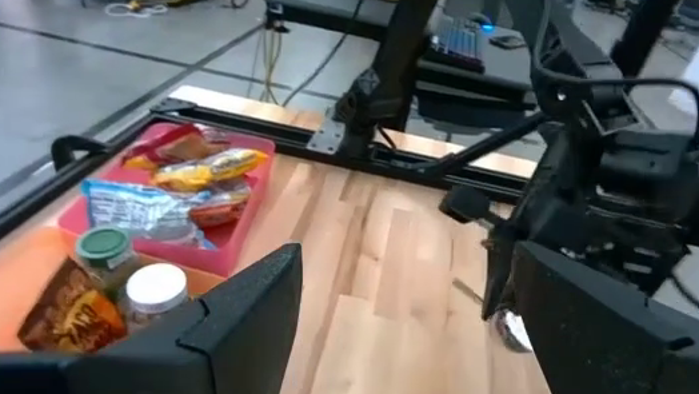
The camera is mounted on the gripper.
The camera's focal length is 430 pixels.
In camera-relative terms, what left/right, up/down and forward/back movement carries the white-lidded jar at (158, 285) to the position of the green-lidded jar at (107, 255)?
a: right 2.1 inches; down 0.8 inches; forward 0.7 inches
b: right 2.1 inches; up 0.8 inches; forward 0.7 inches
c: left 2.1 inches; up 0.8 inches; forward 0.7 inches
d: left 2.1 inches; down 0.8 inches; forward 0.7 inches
c
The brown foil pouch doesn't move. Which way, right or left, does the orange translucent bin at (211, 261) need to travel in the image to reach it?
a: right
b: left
b
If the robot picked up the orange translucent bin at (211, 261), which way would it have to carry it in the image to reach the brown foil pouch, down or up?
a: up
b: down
b
